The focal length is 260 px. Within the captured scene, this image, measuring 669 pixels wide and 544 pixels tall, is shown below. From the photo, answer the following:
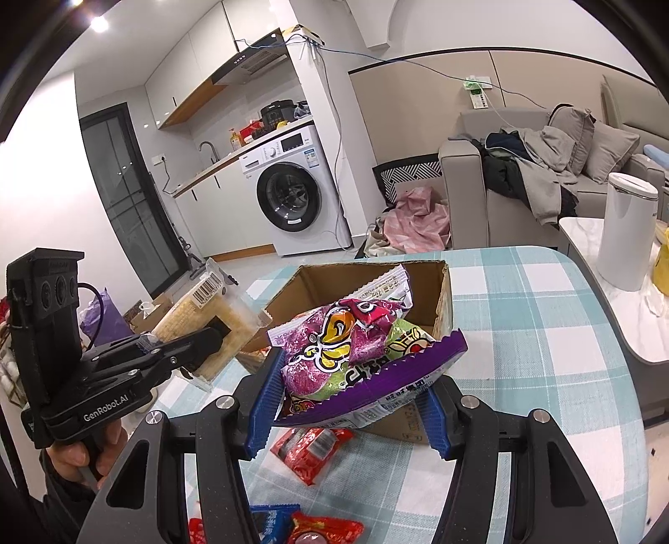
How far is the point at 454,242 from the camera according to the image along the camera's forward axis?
3.974 ft

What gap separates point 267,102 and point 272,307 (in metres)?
2.294

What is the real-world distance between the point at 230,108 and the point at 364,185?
1.700m

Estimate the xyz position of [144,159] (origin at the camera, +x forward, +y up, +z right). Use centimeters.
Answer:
(175.8, 136.5, -209.2)

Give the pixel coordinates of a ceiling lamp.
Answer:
(100,24)

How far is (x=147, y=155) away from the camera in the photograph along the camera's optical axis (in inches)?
70.19

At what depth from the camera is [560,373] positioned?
0.197m

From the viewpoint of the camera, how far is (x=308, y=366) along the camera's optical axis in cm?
9.5

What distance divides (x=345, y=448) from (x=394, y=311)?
197mm

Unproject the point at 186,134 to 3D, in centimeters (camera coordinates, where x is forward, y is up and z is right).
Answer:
(212.3, 180.8, -185.5)

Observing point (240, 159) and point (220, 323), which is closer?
point (220, 323)

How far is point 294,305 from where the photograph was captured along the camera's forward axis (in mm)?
321

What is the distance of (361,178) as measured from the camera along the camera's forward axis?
1523mm

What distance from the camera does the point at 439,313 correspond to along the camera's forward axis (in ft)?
0.638

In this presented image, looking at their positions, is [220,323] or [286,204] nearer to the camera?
[220,323]

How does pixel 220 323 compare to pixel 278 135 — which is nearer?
pixel 220 323

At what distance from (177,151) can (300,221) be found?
78.15 inches

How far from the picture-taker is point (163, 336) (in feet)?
0.474
